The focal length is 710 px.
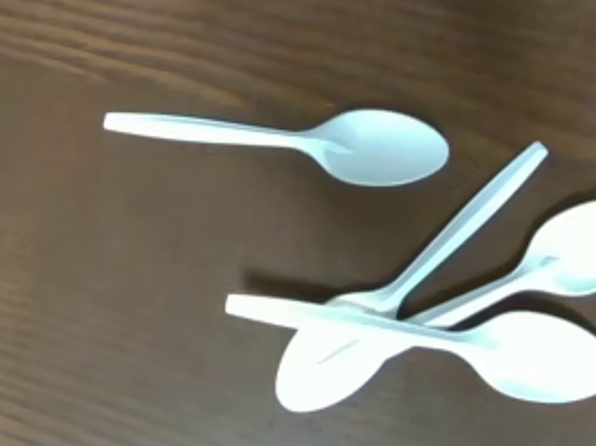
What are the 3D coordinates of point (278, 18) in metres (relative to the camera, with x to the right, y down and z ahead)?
(-0.010, -0.104, 0.356)

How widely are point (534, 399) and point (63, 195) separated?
23.8cm

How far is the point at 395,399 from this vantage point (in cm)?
31.4

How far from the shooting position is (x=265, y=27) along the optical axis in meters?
0.35

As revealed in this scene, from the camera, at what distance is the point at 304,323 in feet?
1.02

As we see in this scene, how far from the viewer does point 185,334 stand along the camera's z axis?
12.90 inches

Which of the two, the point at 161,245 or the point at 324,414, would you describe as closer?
the point at 324,414

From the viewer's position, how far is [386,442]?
31.1 cm

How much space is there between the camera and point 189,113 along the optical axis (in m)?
0.35

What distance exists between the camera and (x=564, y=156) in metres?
0.33

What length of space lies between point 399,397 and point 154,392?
110 millimetres

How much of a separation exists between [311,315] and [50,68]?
0.609ft

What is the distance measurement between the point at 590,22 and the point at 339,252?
169 mm

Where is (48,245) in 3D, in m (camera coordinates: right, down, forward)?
(-0.120, 0.011, 0.342)

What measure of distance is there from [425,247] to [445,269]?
0.01 meters

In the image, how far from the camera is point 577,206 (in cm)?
31.6

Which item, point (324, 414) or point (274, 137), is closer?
point (324, 414)

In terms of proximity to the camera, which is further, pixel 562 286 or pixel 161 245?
pixel 161 245

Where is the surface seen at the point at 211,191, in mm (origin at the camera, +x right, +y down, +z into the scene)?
(-41, -15, 340)

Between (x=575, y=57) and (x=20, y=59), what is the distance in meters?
0.28

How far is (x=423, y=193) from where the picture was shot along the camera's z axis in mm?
331
